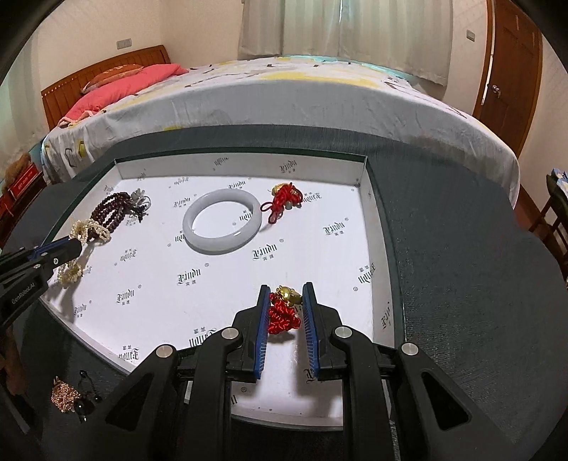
(1) Which has more distance from the camera: the surface at x=345, y=98 or the gold bead at x=284, y=309?
Solution: As for the gold bead at x=284, y=309 and the surface at x=345, y=98, the farther away is the surface at x=345, y=98.
(2) I need to know which of the surface at x=189, y=215 and the surface at x=277, y=331 is farther from the camera.
Solution: Of the surface at x=189, y=215 and the surface at x=277, y=331, the one with the larger depth is the surface at x=189, y=215.
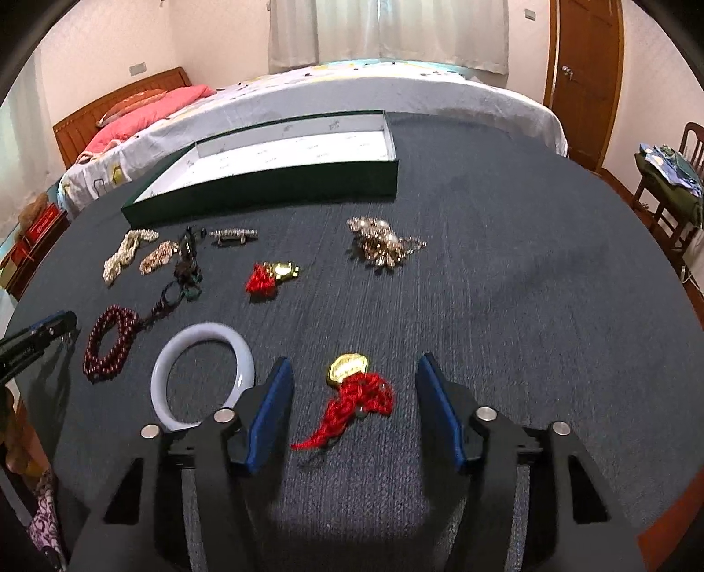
(3) Which has more distance from the camera: the surface at x=177, y=445 or the surface at x=433, y=441?
Solution: As for the surface at x=433, y=441 and the surface at x=177, y=445, the farther away is the surface at x=433, y=441.
(4) I need to know which of the red-corded gold charm at x=352, y=391 and the surface at x=195, y=222 is farther from the camera.
Solution: Of the red-corded gold charm at x=352, y=391 and the surface at x=195, y=222, the one with the larger depth is the surface at x=195, y=222.
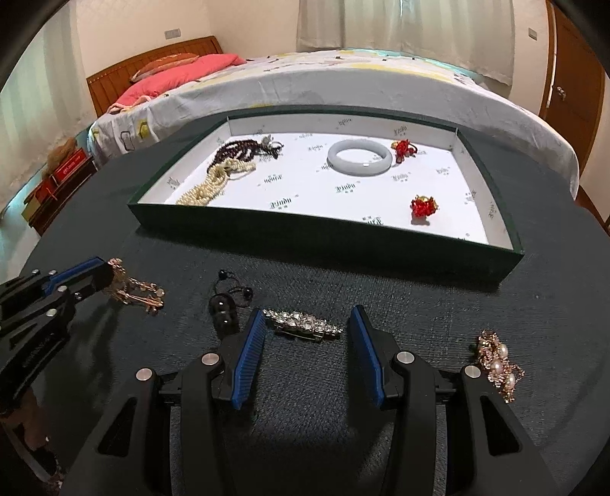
(5) Which has more distance from the camera: the surface at x=329, y=430 or the green tray at x=324, y=237?
Solution: As for the green tray at x=324, y=237 and the surface at x=329, y=430, the farther away is the green tray at x=324, y=237.
(6) I need to know which of the surface at x=330, y=87 and the surface at x=411, y=292 is farther from the camera.
Solution: Of the surface at x=330, y=87 and the surface at x=411, y=292, the one with the larger depth is the surface at x=330, y=87.
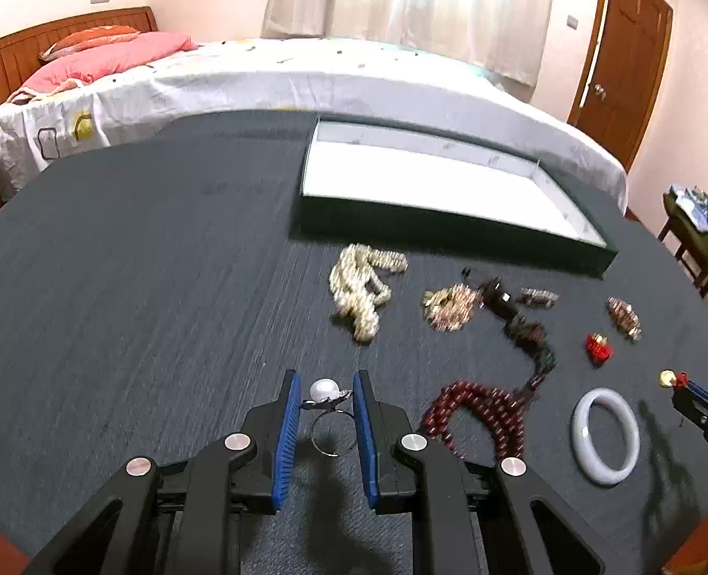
(7) Which has more distance from the camera: the surface at x=258, y=444 or the dark table cloth at x=143, y=303?
Solution: As for the dark table cloth at x=143, y=303 and the surface at x=258, y=444, the farther away is the dark table cloth at x=143, y=303.
(8) I need to know which of the surface at x=379, y=500 and the surface at x=184, y=313 is farther from the camera.
Solution: Of the surface at x=379, y=500 and the surface at x=184, y=313, the one with the larger depth is the surface at x=184, y=313.
